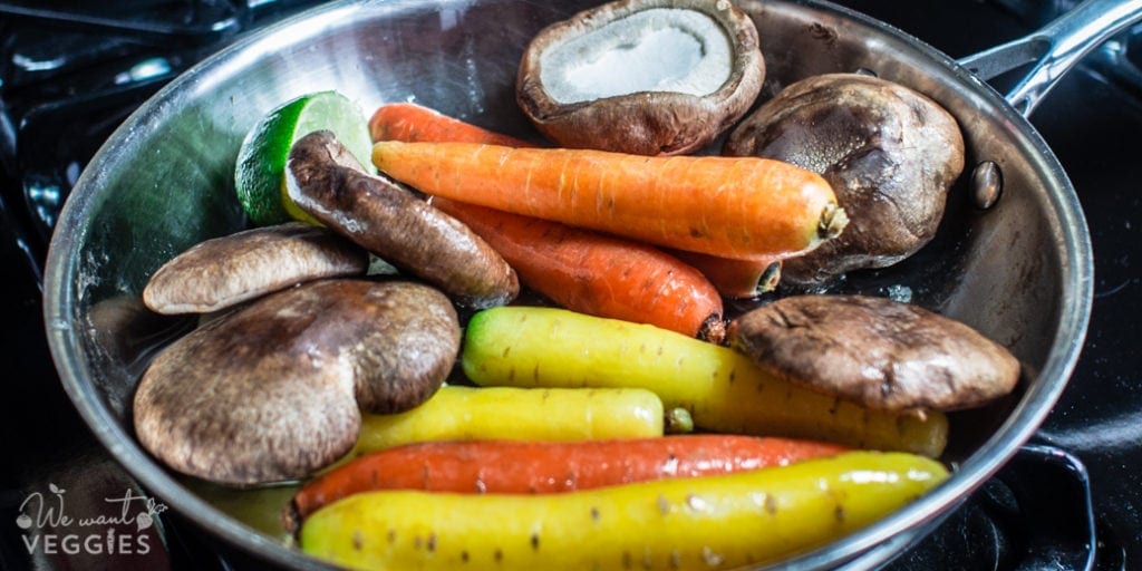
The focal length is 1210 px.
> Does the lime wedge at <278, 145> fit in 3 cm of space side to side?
No
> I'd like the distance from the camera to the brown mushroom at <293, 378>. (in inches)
Roughly 10.7 in.
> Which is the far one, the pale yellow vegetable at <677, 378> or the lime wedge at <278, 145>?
Looks like the lime wedge.
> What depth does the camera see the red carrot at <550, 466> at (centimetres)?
Roughly 27.7 cm from the viewpoint.
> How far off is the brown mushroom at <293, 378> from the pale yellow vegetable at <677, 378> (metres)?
I'd say 0.093 m.
